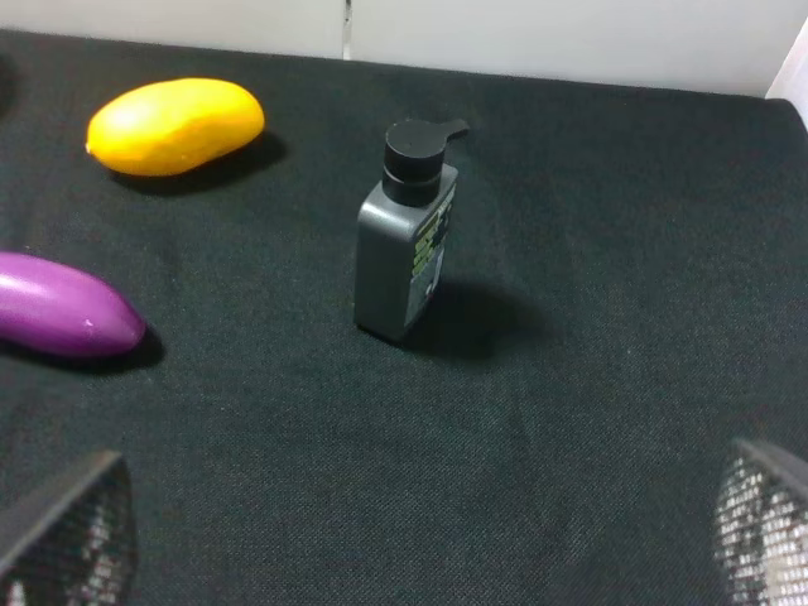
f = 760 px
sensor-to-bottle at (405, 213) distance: 0.407 metres
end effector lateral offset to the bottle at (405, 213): 0.001 metres to the left
